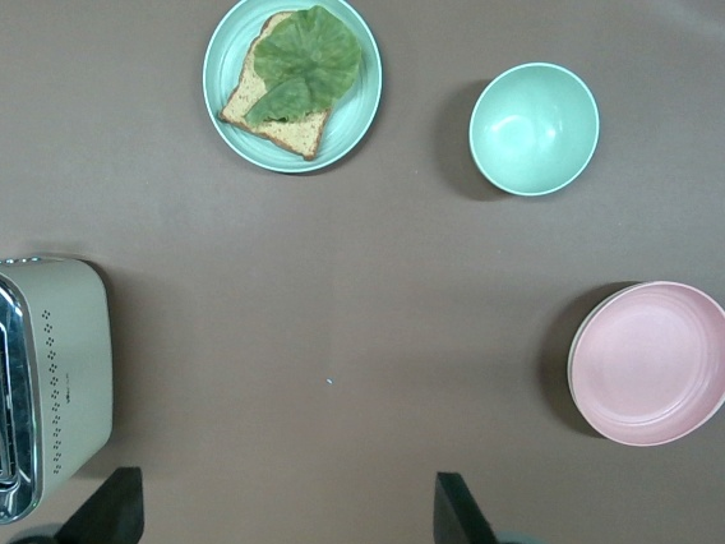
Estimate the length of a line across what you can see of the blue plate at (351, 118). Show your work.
Actual span ~ 19.8 cm
Edge pixels: (203, 86), (381, 86)
Apparent span = 381 - 203 = 178 px
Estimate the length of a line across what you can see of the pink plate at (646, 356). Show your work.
Actual span ~ 19.3 cm
Edge pixels: (646, 284), (646, 445)
Apparent span = 445 - 284 = 161 px
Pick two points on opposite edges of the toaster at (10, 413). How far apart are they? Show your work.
Actual span ~ 25.8 cm
Edge pixels: (10, 259), (10, 521)
Apparent span = 521 - 259 = 262 px
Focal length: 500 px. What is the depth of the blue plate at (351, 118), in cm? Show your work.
Distance from the camera = focal length * actual span / apparent span = 500 * 19.8 / 178 = 55.6 cm
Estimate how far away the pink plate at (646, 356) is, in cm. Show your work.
Distance from the camera = focal length * actual span / apparent span = 500 * 19.3 / 161 = 59.9 cm
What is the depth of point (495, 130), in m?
0.553
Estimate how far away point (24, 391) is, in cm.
45.0
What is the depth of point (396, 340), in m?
0.606
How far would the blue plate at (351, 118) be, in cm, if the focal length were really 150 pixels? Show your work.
Distance from the camera = focal length * actual span / apparent span = 150 * 19.8 / 178 = 16.7 cm
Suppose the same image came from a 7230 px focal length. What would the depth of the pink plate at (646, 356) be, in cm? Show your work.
Distance from the camera = focal length * actual span / apparent span = 7230 * 19.3 / 161 = 866.7 cm
